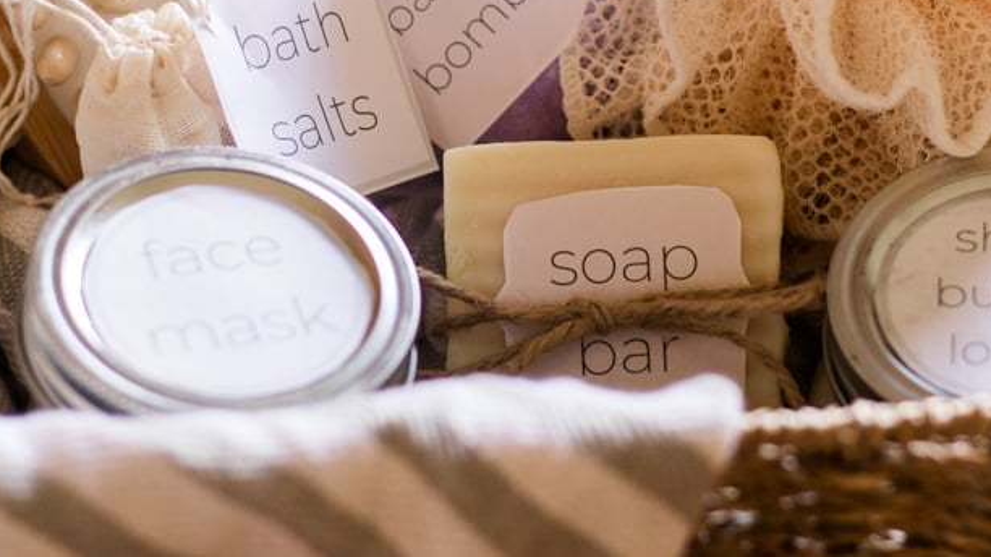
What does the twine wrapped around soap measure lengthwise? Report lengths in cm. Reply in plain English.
close to 7.2cm
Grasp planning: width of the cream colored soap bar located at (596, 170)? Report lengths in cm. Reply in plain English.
6.4cm wide.
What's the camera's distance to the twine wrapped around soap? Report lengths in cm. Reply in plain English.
The depth is 40.2cm.
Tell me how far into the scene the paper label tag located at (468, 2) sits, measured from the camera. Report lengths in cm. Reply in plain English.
Looks like 44.6cm.
